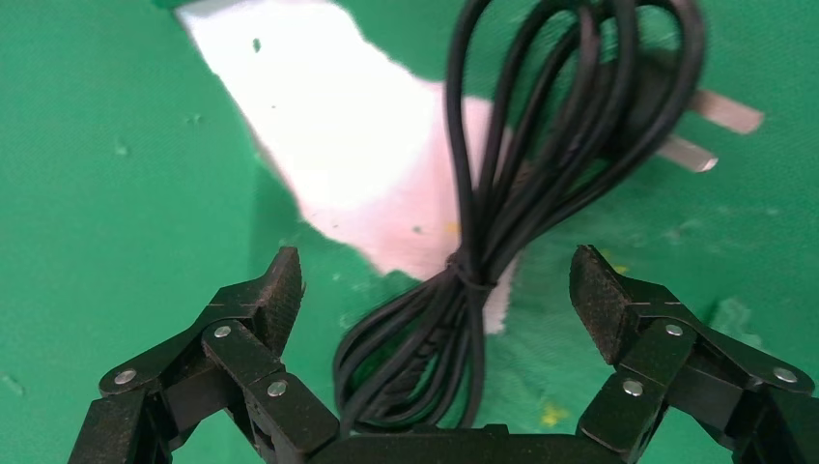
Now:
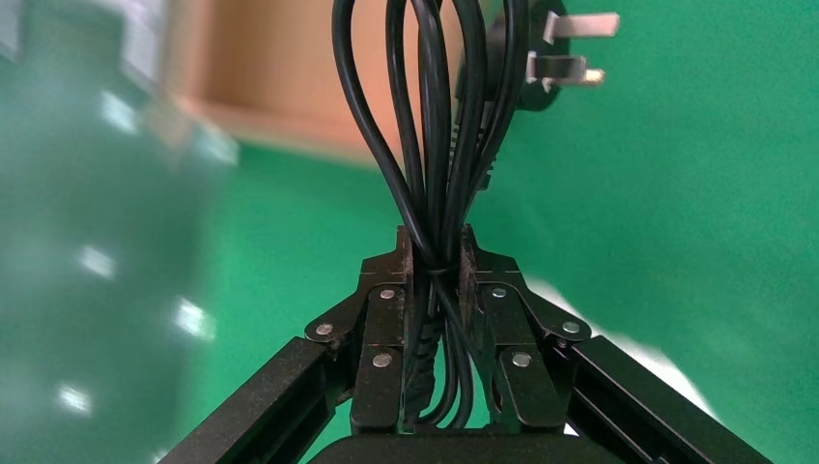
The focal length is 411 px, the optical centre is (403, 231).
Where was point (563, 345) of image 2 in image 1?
on the gripper
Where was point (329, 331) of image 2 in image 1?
on the gripper
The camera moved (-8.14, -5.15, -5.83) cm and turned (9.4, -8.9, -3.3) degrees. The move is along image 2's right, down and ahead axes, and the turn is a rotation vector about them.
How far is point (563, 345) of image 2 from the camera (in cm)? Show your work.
Same point in image 1: it moves with the camera, so can't triangulate
Depth by eye: about 10.4 cm
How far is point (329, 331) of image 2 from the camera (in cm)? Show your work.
Same point in image 1: it moves with the camera, so can't triangulate
Depth by eye: about 10.5 cm
